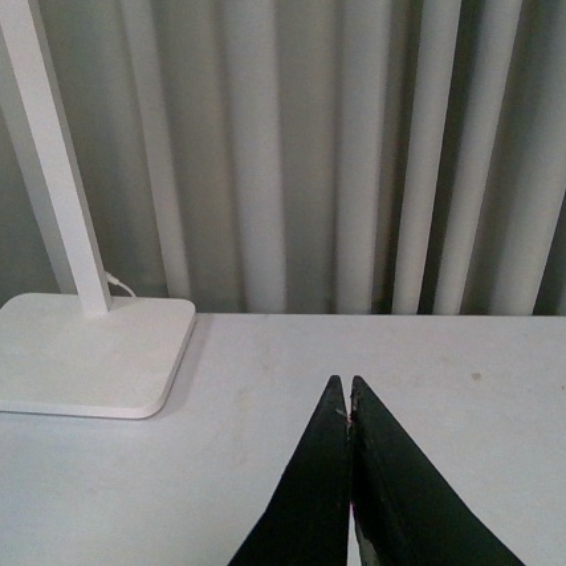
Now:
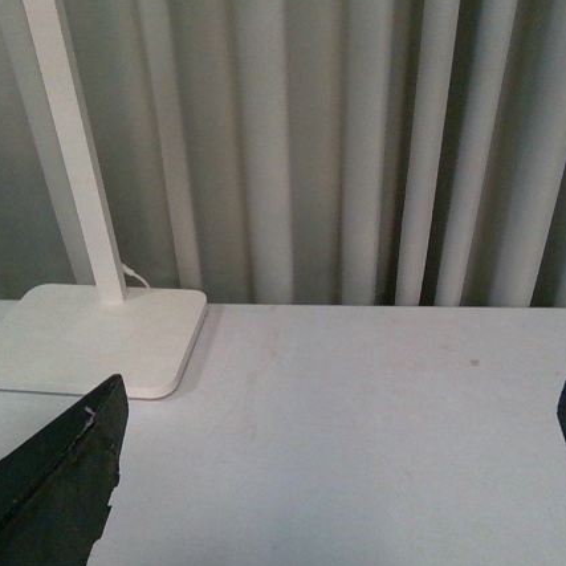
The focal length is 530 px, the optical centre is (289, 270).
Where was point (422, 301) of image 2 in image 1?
[420, 309]
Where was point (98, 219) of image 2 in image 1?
[79, 227]
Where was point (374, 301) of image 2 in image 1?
[370, 309]
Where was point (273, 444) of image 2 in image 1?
[265, 468]
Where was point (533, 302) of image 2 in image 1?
[536, 310]
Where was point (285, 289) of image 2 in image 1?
[278, 296]
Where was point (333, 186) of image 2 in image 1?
[327, 190]
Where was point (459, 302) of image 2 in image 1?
[459, 311]
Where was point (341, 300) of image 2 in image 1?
[336, 308]
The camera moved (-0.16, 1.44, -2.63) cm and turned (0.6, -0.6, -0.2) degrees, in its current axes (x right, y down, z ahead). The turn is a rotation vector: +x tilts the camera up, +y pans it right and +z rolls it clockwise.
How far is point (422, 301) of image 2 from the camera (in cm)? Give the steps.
Match in image 1: (420, 309)
Lens distortion: small
With the camera's turn undone = (420, 309) rotated by (-0.6, 0.6, 0.2) degrees = (426, 315)
Shift in y = 315 - 301 = 14 px
Pixels from centre = 315 - 270 = 45 px
Depth = (focal length × move down - pixels from centre × move ahead) / shift = (530 × 1.44 - 45 × (-2.63)) / 14 = (763.2 - (-118.35)) / 14 = 881.55 / 14 = 63.0 cm
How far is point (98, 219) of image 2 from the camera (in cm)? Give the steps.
Match in image 1: (79, 227)
Lens distortion: small
With the camera's turn undone = (79, 227) rotated by (-0.6, 0.6, 0.2) degrees = (86, 232)
Shift in y = 232 - 219 = 13 px
Pixels from centre = 232 - 270 = -38 px
Depth = (focal length × move down - pixels from centre × move ahead) / shift = (530 × 1.44 - (-38) × (-2.63)) / 13 = (763.2 - 99.94) / 13 = 663.26 / 13 = 51.0 cm
